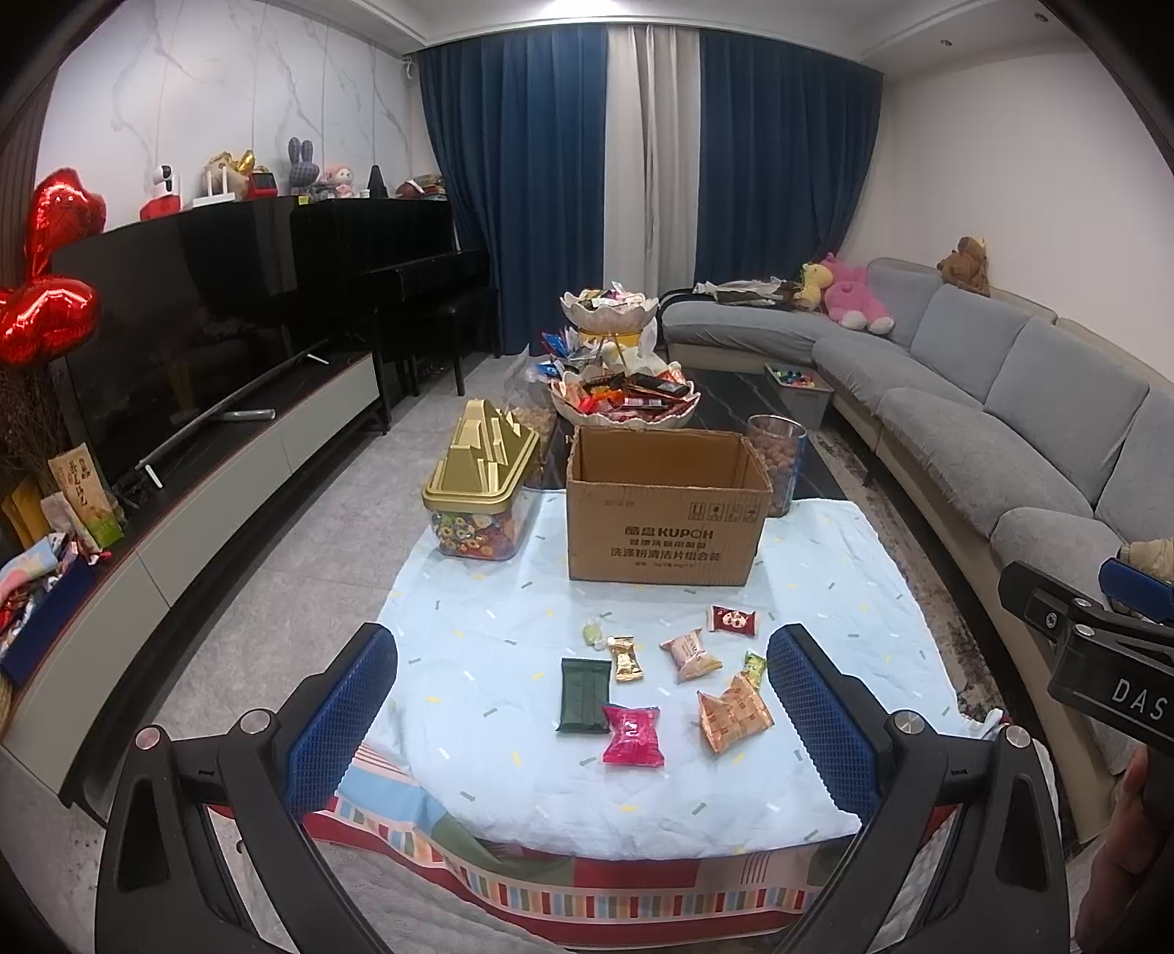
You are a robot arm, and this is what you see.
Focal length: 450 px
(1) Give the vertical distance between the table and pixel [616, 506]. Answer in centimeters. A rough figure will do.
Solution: 12
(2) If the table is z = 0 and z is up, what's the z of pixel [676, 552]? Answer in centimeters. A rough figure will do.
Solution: 6
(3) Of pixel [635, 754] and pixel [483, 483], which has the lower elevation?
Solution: pixel [635, 754]
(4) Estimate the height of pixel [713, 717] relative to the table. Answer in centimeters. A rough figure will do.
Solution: 3
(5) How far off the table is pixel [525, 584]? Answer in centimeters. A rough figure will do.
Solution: 0
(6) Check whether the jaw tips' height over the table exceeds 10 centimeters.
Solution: Yep.
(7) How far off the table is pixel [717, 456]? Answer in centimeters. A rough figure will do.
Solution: 11
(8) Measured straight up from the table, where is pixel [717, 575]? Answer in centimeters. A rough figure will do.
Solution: 2
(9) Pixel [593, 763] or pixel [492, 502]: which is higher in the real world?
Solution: pixel [492, 502]
